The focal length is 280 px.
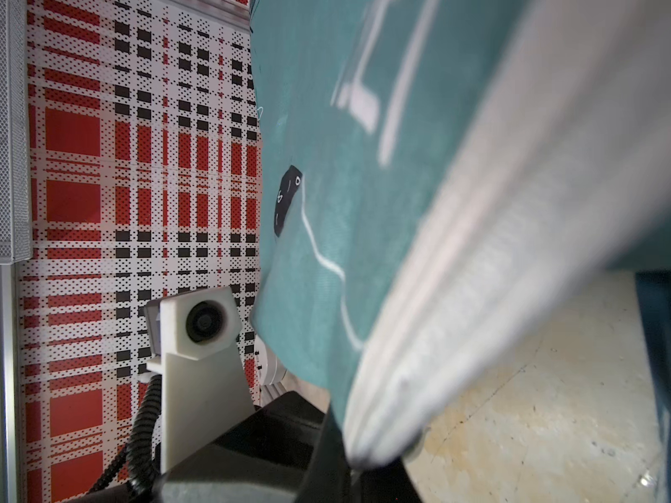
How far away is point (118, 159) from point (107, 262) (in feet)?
0.613

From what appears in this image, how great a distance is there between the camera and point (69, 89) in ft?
1.727

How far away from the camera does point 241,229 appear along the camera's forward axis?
0.688 meters

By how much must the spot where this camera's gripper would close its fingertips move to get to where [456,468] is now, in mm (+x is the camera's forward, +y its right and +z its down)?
(108, 83, 99)

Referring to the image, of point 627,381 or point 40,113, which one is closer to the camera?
point 627,381

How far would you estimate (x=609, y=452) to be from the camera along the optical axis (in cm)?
12.8

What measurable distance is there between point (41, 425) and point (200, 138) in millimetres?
571

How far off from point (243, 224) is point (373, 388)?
66.1cm

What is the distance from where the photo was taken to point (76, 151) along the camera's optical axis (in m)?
0.535

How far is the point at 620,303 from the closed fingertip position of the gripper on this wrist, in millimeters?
134

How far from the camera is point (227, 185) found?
2.191 ft

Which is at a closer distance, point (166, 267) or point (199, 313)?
point (199, 313)

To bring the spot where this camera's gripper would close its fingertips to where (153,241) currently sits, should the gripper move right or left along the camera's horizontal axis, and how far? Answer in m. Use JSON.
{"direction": "left", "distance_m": 0.378}

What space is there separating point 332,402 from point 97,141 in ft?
2.244

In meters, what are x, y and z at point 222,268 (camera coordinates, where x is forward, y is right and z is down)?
(0.671, -0.261, 0.035)

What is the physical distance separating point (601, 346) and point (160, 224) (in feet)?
2.263

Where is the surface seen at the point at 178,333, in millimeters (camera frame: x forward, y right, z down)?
(143, -77, 37)

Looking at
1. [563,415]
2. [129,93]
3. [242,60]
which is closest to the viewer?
[563,415]

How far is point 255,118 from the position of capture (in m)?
0.689

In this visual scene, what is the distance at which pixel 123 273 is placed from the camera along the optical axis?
1.881 feet

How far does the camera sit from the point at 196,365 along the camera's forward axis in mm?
151

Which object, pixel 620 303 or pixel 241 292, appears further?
pixel 241 292

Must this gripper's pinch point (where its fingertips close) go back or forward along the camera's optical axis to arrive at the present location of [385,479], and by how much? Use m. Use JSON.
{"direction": "back", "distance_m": 0.036}

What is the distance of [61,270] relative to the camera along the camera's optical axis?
527 mm

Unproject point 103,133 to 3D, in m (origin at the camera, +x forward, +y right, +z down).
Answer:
(0.553, -0.436, -0.208)

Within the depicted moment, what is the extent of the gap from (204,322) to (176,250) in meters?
0.541

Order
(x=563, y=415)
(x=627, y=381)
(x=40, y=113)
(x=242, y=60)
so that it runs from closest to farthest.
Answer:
(x=627, y=381)
(x=563, y=415)
(x=40, y=113)
(x=242, y=60)
